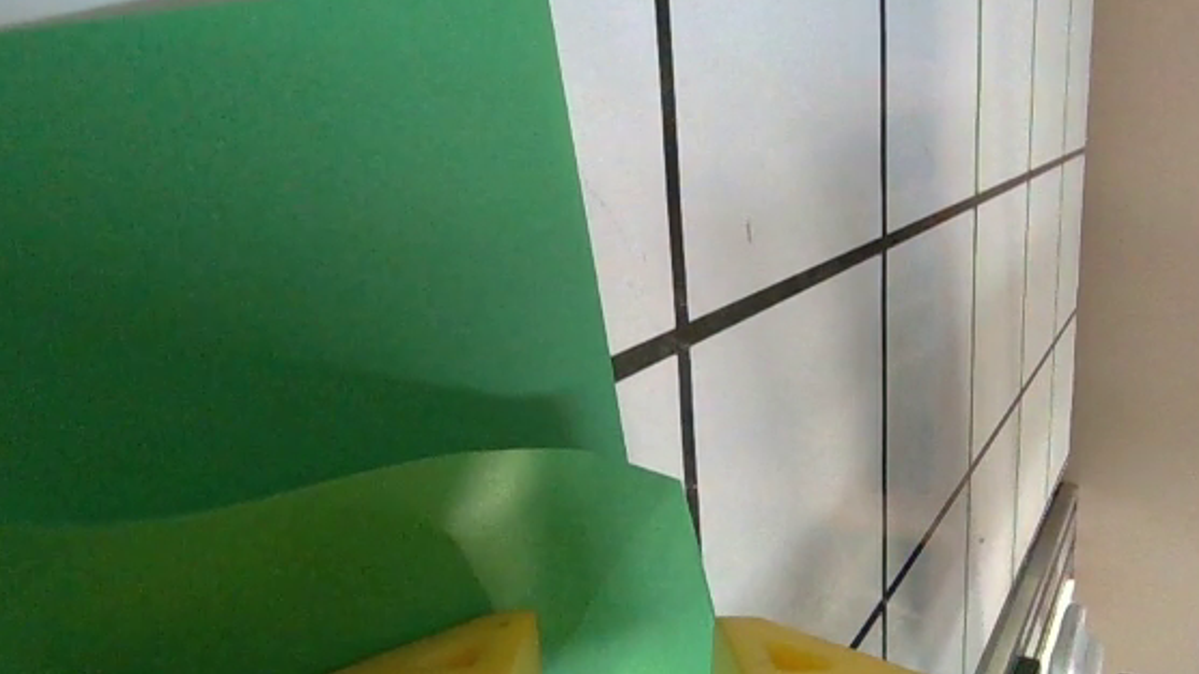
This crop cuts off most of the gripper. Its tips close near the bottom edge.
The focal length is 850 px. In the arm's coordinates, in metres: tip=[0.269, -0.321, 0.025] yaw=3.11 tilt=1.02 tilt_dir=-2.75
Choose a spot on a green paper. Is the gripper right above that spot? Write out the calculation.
Green paper: pixel (255, 250)
Spot straight below the gripper: (592, 649)
Error right in the picture ≈ -0.032 m
Error up in the picture ≈ 0.044 m
Picture right, in the arm's axes = (cos(yaw), sin(yaw)) = (cos(3.11), sin(3.11)) = (-1.000, 0.032)
Picture up, in the arm's axes = (-sin(yaw), cos(yaw)) = (-0.032, -1.000)
Move = error right * picture right + error up * picture up = -0.032 * (-1.000, 0.032) + 0.044 * (-0.032, -1.000) = (0.031, -0.045) m
Target = tip + move = (0.269, -0.321) + (0.031, -0.045) = (0.300, -0.366) m
Length of the move = sqrt(0.031^2 + (-0.045)^2) = 0.055 m
Lined up (within 0.02 m)? 0.055 >= 0.02, so no
